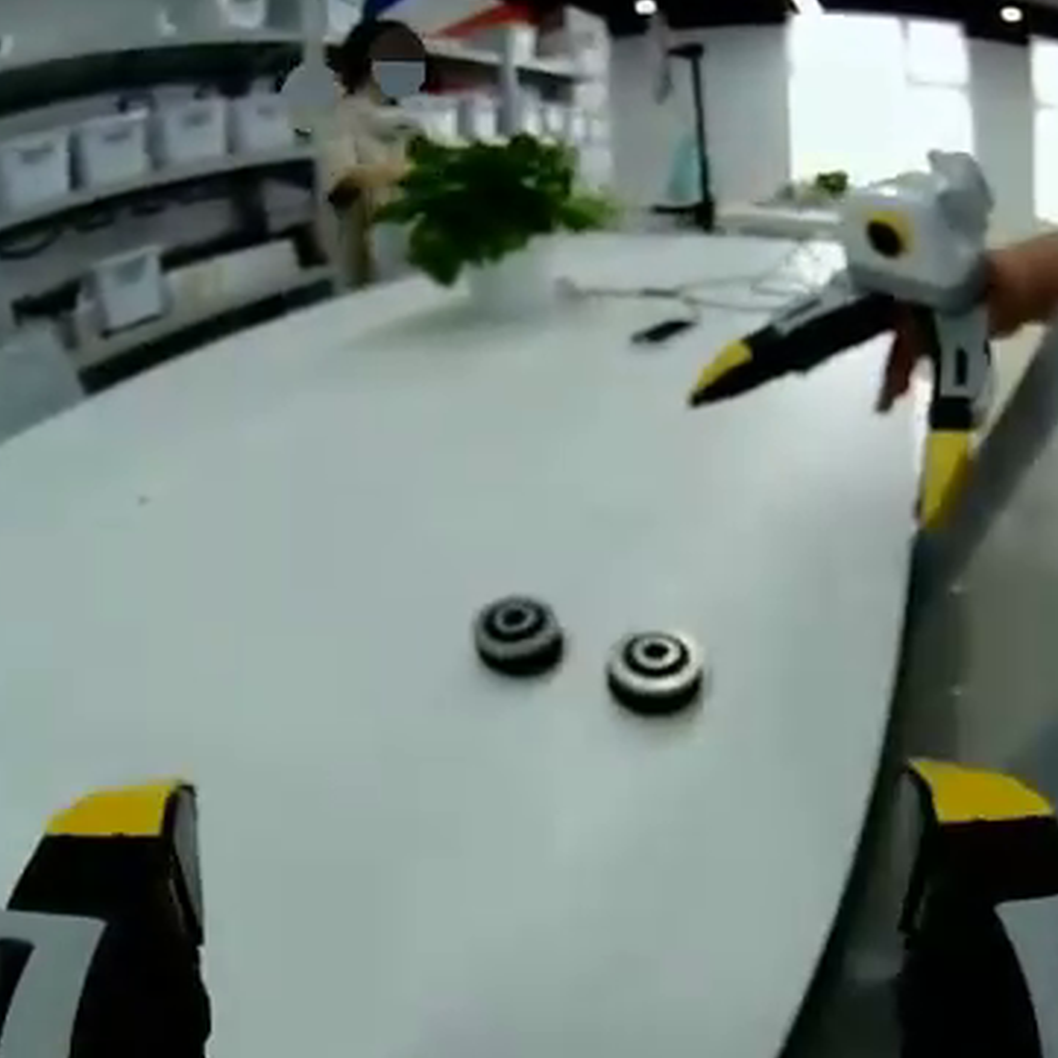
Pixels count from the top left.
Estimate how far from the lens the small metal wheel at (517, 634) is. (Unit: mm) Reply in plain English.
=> The estimated depth of the small metal wheel at (517, 634) from the camera is 290 millimeters.
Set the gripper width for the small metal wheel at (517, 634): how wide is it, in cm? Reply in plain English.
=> A grasp on the small metal wheel at (517, 634) requires a jaw opening of about 4.0 centimeters.
